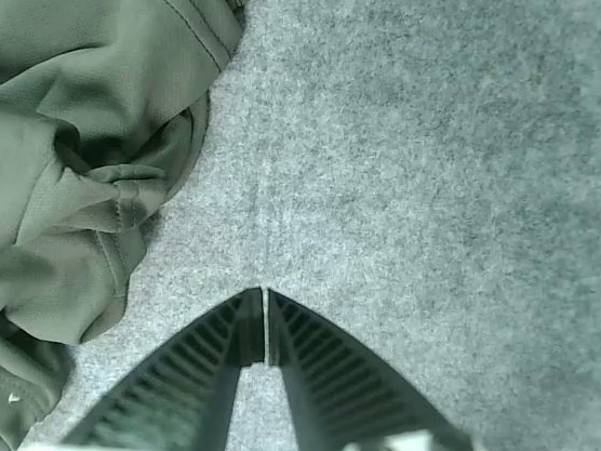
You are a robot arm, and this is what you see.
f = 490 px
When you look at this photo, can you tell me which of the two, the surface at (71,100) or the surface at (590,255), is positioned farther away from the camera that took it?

The surface at (590,255)

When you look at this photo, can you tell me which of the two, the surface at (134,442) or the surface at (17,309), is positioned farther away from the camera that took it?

The surface at (17,309)

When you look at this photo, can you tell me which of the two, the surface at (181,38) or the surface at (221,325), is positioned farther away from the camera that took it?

The surface at (181,38)

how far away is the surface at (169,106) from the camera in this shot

0.179m

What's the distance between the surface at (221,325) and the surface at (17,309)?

0.110m

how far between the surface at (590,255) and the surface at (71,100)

0.223m

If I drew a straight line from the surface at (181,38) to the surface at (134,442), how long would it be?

0.135m

